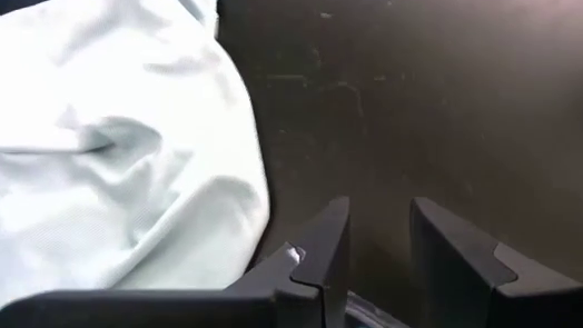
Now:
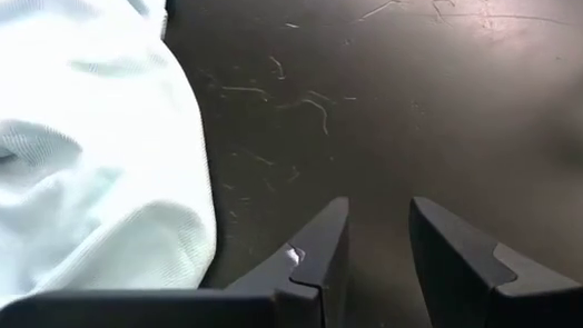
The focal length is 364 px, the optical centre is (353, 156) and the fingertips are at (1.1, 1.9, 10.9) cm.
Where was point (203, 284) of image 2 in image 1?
[260, 244]
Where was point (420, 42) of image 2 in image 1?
[448, 20]
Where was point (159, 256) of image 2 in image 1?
[226, 219]
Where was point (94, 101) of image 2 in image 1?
[167, 97]
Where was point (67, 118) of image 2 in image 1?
[149, 112]
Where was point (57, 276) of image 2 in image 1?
[151, 236]
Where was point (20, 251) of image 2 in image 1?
[125, 217]
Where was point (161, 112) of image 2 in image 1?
[219, 102]
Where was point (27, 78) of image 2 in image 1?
[117, 82]
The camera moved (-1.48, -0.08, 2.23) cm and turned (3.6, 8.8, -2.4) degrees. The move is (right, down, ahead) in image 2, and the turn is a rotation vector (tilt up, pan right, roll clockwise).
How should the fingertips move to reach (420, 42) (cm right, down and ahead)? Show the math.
In image 1: (448, 20)
Lens distortion: small
With the camera's turn undone = (448, 20) rotated by (-3.6, -8.8, 2.4) degrees = (394, 52)
Parallax in x = 394 - 420 = -26 px
Pixels from centre = 394 - 353 = 41 px
Depth = (focal length * move right - pixels from centre * move ahead) / parallax = (364 * (-1.48) - 41 * 2.23) / (-26) = (-538.72 - 91.43) / (-26) = -630.15 / (-26) = 24.2 cm
Right of the camera = (x - centre x) * depth / focal length = (420 - 353) * 24.2 / 364 = 4.5 cm
Down from the camera = (y - centre y) * depth / focal length = (42 - 156) * 24.2 / 364 = -7.6 cm
Offset = (right, down, depth) - fingertips = (4.5, -7.6, 24.2) - (1.1, 1.9, 10.9) = (3.4, -9.5, 13.3) cm
Is that point where the fingertips would close? no
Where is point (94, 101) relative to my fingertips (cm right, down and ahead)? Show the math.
In image 1: (167, 97)
Lens distortion: small
With the camera's turn undone = (167, 97) rotated by (-3.6, -8.8, 2.4) degrees = (95, 106)
Parallax in y = 106 - 101 = 5 px, too small to triangulate
Depth ~ 17.2 cm
Right of the camera ~ -12.4 cm
Down from the camera ~ -2.6 cm
Offset = (right, down, depth) - fingertips = (-12.4, -2.6, 17.2) - (1.1, 1.9, 10.9) = (-13.5, -4.5, 6.3) cm
Is that point where the fingertips would close? no
